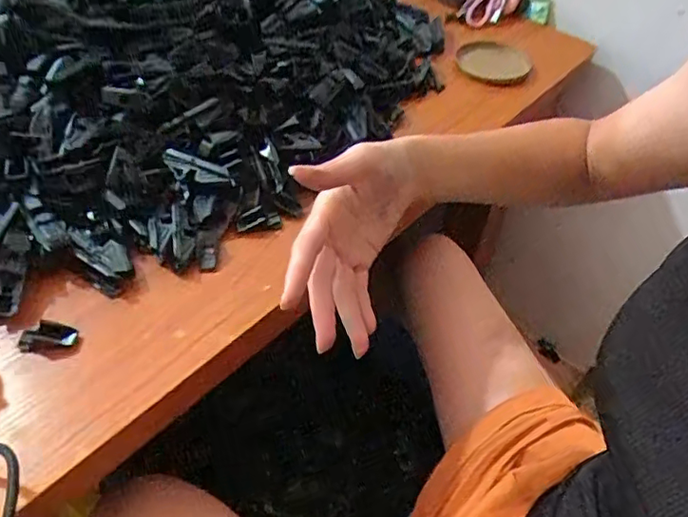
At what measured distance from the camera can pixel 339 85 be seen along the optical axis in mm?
596

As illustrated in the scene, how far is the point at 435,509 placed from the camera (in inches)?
22.67

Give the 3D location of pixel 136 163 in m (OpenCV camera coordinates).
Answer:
(-0.195, -0.089, 0.542)

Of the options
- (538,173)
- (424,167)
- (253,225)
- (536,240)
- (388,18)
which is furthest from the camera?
(536,240)

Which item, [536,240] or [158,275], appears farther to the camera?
[536,240]

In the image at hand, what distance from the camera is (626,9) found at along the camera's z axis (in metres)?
0.78

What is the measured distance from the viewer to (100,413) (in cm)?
40.8

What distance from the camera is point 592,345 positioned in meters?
1.21

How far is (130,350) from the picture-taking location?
1.455ft

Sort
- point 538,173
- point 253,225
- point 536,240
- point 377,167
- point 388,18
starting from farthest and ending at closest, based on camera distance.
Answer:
point 536,240, point 388,18, point 253,225, point 538,173, point 377,167

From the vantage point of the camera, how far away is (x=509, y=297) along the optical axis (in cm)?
114.0

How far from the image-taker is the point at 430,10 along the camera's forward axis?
76.2 centimetres

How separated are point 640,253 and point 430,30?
0.74 metres

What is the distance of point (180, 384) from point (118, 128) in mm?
268

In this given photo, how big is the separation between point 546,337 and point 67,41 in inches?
39.34

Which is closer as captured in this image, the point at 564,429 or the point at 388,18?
the point at 564,429

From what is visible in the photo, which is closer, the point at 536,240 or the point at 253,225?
the point at 253,225

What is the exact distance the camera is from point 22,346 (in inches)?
17.28

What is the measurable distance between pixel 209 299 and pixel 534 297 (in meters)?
0.84

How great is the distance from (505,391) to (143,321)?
0.37 meters

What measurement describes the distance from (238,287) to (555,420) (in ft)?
1.13

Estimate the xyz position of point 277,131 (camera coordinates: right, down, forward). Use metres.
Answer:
(-0.066, -0.125, 0.570)

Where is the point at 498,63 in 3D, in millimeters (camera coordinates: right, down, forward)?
(199, -252, 743)
